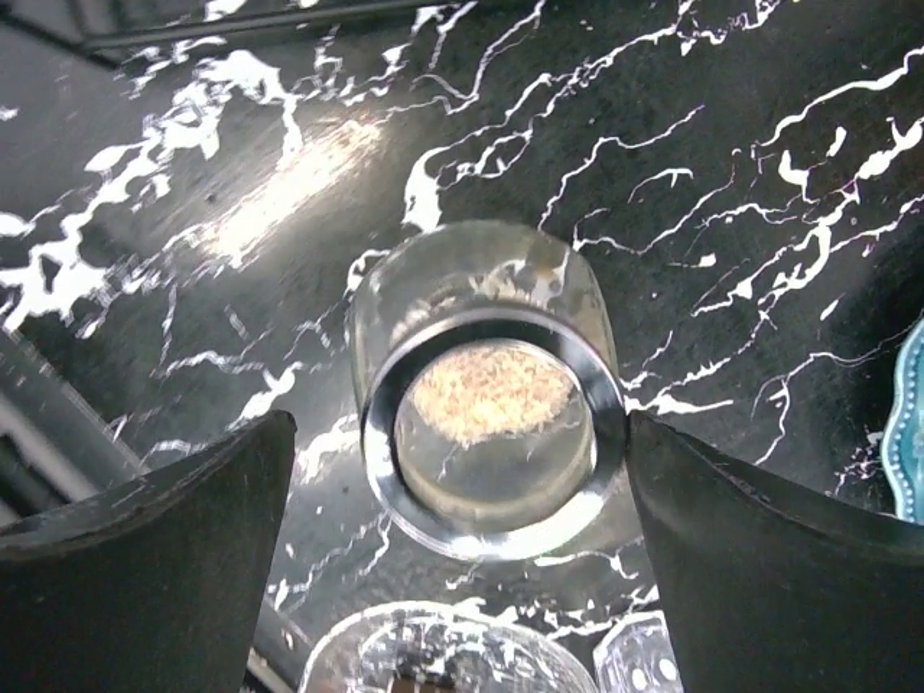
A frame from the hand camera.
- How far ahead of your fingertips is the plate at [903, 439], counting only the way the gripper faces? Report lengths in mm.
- around 40 millimeters
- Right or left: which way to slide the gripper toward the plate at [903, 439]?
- right
